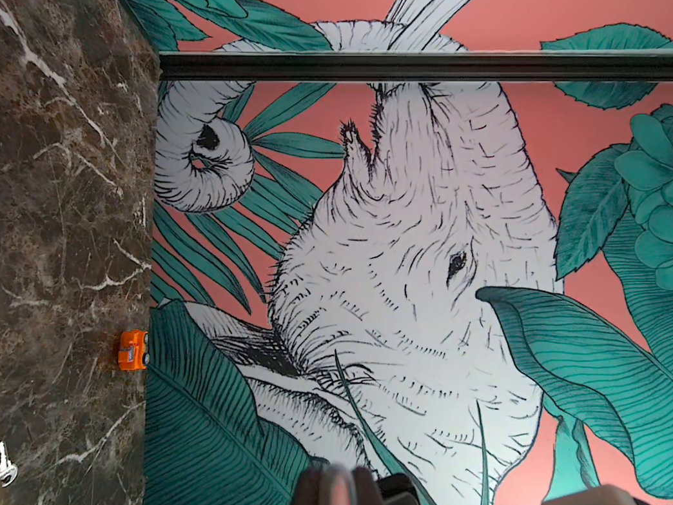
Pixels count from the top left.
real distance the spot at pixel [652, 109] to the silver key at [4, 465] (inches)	39.1
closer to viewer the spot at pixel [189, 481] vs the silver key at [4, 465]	silver key at [4, 465]
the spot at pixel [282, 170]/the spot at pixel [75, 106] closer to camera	spot at pixel [75, 106]
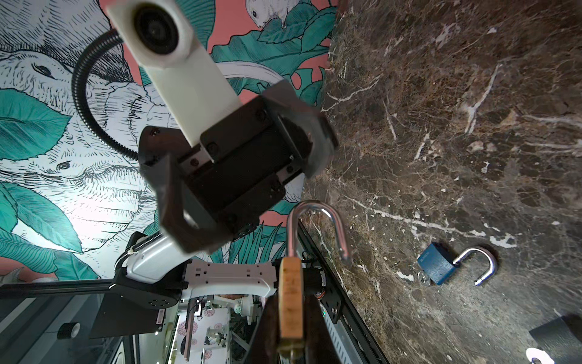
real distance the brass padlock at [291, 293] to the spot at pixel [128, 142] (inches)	28.5
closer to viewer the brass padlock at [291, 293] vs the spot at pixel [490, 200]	brass padlock at [291, 293]
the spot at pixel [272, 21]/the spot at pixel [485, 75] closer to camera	spot at pixel [485, 75]
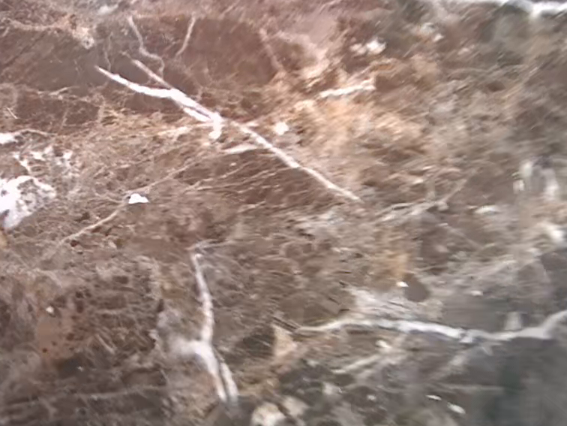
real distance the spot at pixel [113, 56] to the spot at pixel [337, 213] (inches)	6.2
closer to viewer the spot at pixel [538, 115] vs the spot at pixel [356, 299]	spot at pixel [356, 299]
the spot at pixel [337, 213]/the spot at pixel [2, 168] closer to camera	spot at pixel [2, 168]
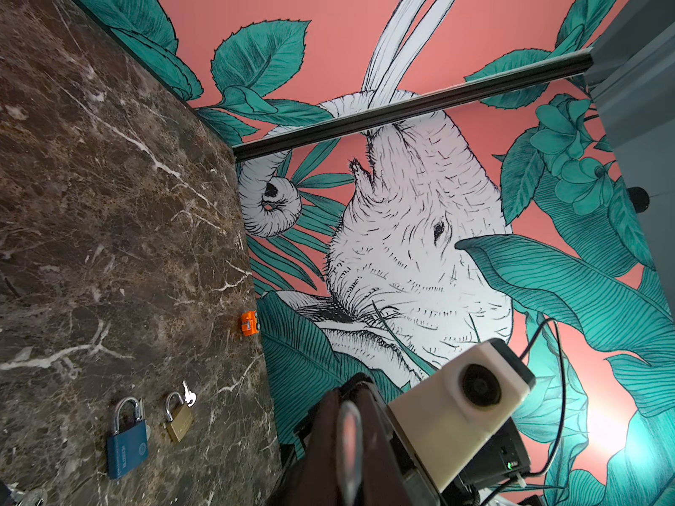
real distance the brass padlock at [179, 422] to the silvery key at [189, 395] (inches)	1.4
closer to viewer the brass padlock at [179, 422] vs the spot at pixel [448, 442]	spot at pixel [448, 442]
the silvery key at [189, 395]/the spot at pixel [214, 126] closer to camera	silvery key at [189, 395]
